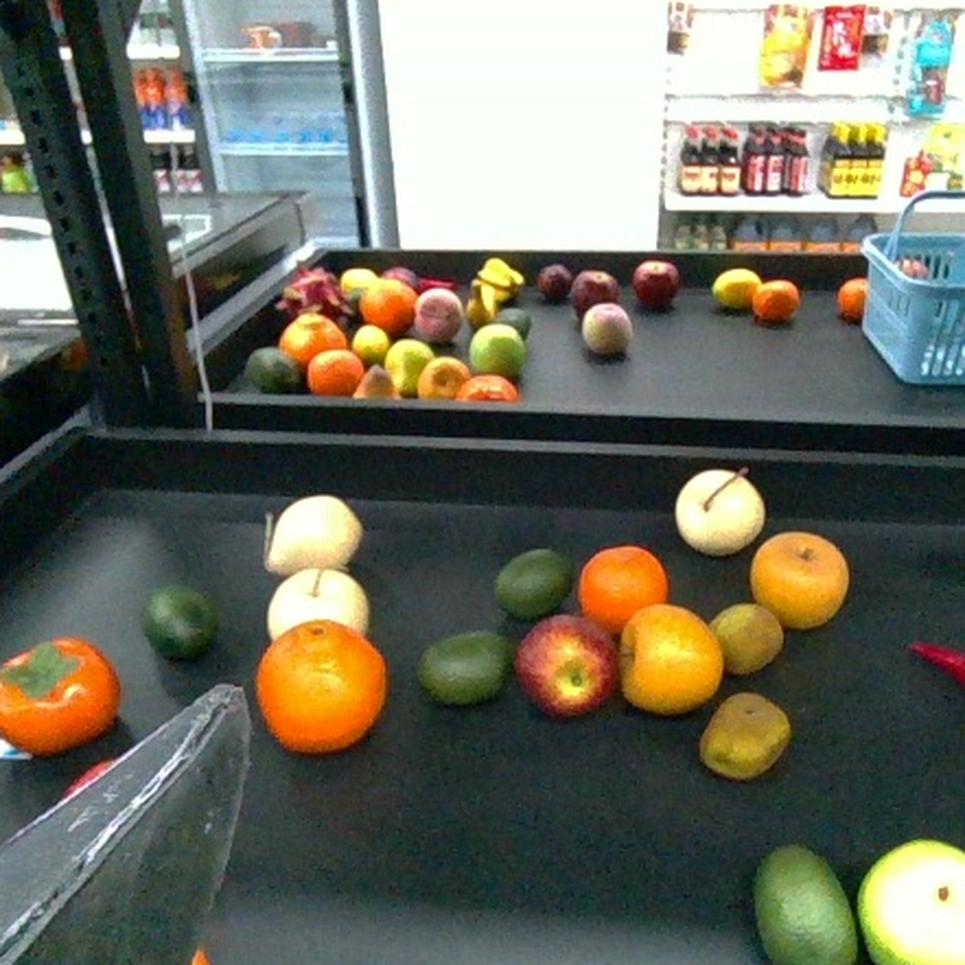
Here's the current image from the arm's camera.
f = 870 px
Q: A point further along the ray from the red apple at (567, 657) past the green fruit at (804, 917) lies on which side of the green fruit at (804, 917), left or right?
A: right
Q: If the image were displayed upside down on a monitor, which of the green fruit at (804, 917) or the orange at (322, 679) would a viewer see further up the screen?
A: the green fruit
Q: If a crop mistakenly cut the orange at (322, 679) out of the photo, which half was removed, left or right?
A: left
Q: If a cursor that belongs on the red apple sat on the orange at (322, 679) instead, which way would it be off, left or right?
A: left
